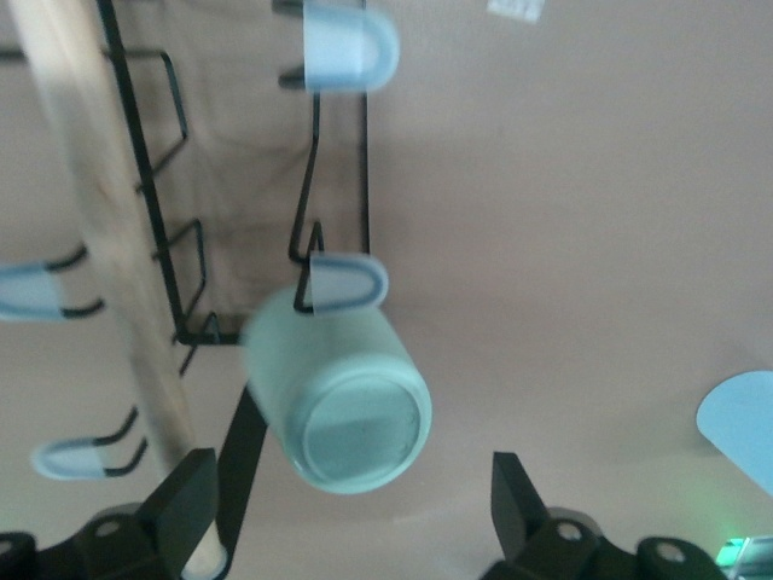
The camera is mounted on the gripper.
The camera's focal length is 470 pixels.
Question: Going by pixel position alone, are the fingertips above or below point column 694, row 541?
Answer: above

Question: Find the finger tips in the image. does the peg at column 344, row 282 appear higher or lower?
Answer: higher

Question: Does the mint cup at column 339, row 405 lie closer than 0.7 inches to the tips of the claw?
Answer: no

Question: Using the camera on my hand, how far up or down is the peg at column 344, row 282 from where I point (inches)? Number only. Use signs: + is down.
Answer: -2.5

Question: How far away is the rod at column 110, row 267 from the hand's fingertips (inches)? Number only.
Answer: 4.0

